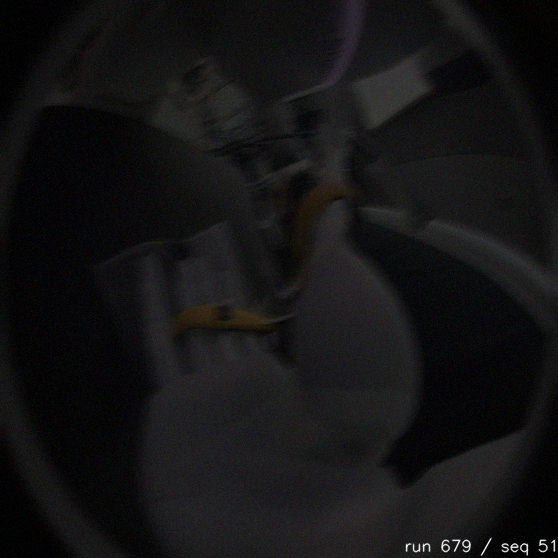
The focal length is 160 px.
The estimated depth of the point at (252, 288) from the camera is 45.7 centimetres.
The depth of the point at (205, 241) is 27.2 centimetres.
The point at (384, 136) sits 128.6 centimetres from the camera.
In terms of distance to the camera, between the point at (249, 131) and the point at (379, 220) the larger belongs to the point at (379, 220).
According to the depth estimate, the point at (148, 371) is 11.3 centimetres from the camera.
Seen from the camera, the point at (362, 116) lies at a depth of 148.9 centimetres.
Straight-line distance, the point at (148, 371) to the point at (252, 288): 35.2 centimetres.
